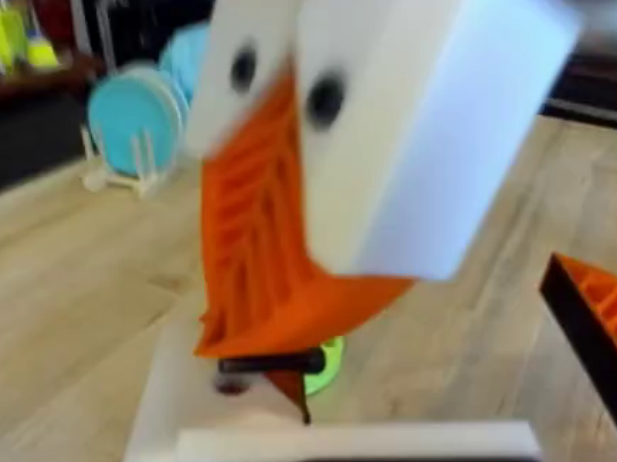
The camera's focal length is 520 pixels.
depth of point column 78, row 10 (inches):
106
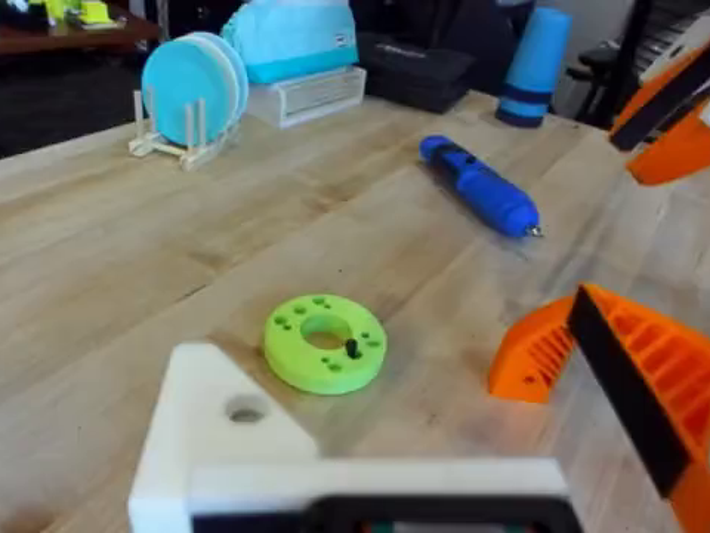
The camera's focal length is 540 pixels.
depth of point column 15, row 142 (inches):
93
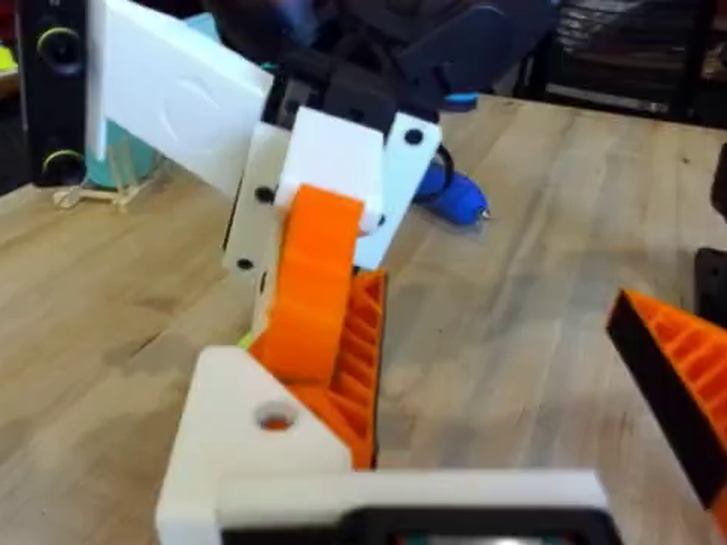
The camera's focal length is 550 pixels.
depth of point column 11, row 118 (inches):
122
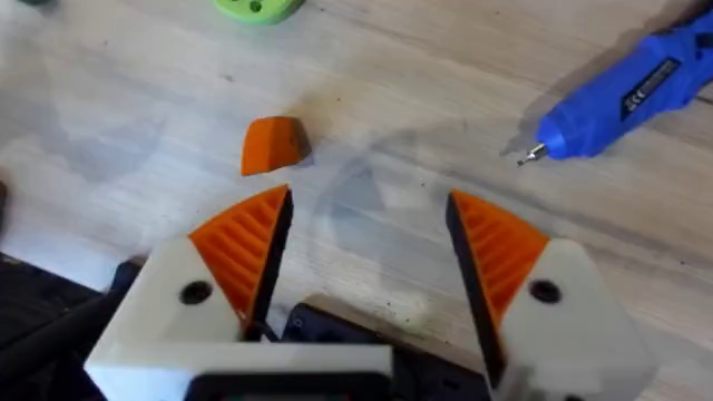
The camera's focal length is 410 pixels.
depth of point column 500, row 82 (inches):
13
